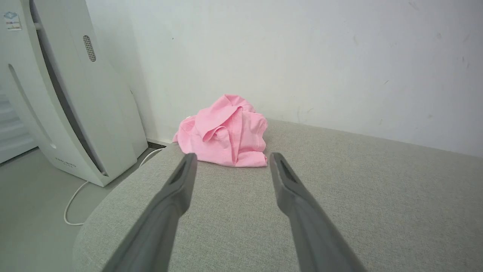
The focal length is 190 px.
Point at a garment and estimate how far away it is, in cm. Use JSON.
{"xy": [222, 132], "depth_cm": 34.2}
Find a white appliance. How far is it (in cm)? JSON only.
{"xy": [75, 113], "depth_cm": 64.5}
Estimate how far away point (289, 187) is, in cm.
7.7
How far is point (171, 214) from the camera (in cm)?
7.1
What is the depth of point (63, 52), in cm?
56.2
